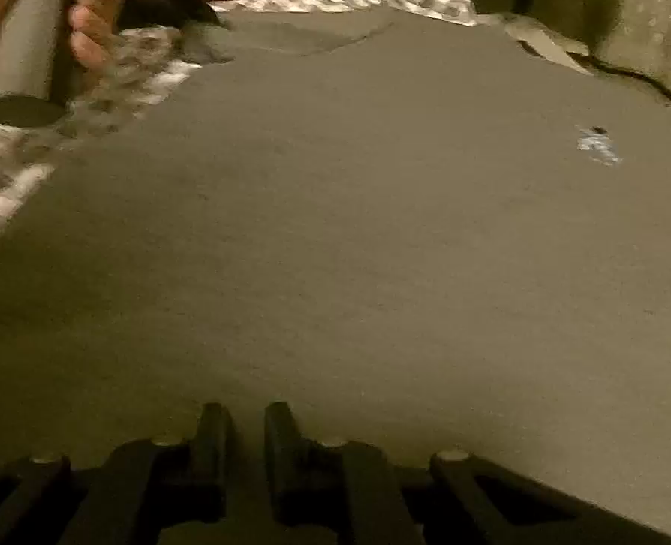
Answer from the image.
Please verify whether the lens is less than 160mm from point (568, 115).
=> No.
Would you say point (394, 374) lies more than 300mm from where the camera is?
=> No.
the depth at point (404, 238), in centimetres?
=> Somewhere near 23.6cm.
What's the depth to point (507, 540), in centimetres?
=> 6.9cm from the camera.
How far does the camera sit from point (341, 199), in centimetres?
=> Depth: 25.2cm.
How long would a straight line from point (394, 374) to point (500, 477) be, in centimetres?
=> Approximately 9.3cm.
